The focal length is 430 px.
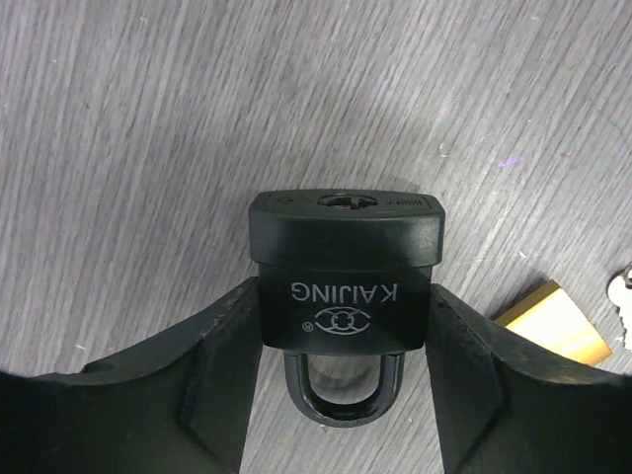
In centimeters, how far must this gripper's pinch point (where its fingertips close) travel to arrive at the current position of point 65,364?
10.9

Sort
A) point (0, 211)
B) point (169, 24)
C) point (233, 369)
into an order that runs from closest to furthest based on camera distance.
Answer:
1. point (233, 369)
2. point (169, 24)
3. point (0, 211)

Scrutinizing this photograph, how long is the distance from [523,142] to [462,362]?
0.080 metres

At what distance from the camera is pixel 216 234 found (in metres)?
0.148

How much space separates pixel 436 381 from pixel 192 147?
0.342 feet

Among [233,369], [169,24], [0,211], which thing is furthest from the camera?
[0,211]

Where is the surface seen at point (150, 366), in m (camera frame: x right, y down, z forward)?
(-0.028, 0.022, 0.076)

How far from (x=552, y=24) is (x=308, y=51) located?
0.074 m

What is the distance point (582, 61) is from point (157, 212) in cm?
14.5

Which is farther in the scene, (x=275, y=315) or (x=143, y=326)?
(x=143, y=326)

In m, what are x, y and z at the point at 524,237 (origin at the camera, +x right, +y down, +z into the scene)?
(0.073, 0.000, 0.144)

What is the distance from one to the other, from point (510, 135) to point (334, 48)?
2.45 inches

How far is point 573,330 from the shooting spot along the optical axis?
14.0cm

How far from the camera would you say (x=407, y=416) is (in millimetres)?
169

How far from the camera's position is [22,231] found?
151 millimetres

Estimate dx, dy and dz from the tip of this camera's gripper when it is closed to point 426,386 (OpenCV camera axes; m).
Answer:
(0.034, 0.040, 0.015)

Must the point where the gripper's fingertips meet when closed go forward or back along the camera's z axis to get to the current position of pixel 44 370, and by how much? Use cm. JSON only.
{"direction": "forward", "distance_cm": 1.9}

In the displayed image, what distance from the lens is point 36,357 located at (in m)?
0.167

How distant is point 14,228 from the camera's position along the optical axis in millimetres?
151

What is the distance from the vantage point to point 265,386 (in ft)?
0.548

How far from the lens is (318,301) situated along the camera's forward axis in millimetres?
124

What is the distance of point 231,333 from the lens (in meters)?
0.106

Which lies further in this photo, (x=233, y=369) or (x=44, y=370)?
(x=44, y=370)

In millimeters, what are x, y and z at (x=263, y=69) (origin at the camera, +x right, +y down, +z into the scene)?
(-16, -51, 132)

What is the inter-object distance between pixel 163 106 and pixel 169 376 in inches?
3.69

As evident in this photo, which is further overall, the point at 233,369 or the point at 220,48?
the point at 220,48

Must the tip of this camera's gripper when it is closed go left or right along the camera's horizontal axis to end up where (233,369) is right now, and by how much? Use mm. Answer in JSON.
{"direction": "left", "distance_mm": 29}
